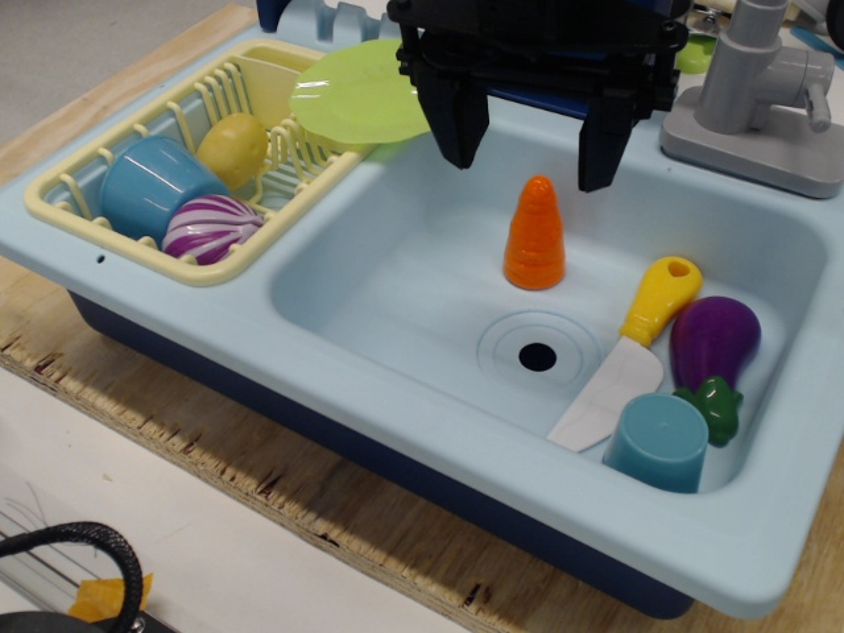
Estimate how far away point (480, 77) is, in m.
0.287
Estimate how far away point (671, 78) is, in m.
0.263
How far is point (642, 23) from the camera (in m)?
0.253
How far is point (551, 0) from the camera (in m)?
0.242
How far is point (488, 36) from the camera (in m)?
0.262
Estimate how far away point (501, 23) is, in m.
0.255
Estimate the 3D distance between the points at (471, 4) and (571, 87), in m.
0.046
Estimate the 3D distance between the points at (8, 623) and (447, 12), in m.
0.252
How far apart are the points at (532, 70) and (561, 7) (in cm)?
2.9
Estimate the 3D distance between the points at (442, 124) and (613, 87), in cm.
6.9
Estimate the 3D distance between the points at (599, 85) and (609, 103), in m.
0.010
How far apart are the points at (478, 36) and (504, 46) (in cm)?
1.0
